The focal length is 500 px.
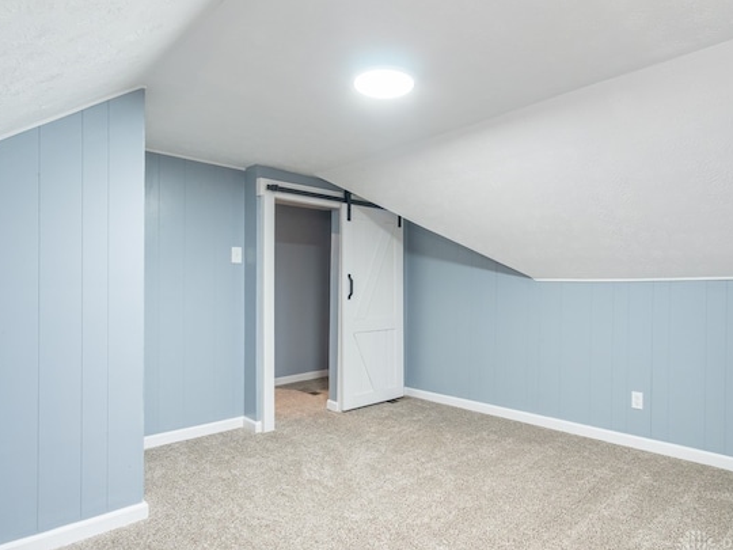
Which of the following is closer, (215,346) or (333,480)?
(333,480)

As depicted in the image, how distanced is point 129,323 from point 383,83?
63.5 inches

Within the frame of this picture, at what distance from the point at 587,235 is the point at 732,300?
96cm

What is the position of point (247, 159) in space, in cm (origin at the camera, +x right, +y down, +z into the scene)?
(-85, -84, 364)

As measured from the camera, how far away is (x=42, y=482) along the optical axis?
216 centimetres

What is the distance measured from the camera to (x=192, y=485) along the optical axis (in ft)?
9.22

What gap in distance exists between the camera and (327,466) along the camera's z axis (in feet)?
10.0

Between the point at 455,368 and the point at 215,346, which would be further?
the point at 455,368

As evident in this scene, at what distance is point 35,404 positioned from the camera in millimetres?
2151

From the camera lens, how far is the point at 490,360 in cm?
422

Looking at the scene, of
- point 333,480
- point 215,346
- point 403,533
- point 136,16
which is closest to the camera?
point 136,16

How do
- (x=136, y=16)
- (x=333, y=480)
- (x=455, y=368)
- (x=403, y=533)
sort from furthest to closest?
(x=455, y=368) > (x=333, y=480) > (x=403, y=533) > (x=136, y=16)

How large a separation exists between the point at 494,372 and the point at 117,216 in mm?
3101

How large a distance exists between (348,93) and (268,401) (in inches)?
94.3

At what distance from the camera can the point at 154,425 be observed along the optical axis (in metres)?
3.48

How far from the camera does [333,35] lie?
5.86ft

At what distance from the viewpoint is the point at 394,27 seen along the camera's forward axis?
1.71m

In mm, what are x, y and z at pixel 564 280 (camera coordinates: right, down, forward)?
(1523, 42, 3733)

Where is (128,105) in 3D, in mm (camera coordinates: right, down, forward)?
(-1106, -791, 2373)

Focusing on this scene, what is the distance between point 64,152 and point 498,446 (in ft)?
9.94

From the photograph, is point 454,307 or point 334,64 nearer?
point 334,64

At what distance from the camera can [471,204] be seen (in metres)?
3.27

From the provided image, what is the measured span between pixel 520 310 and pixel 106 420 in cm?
300
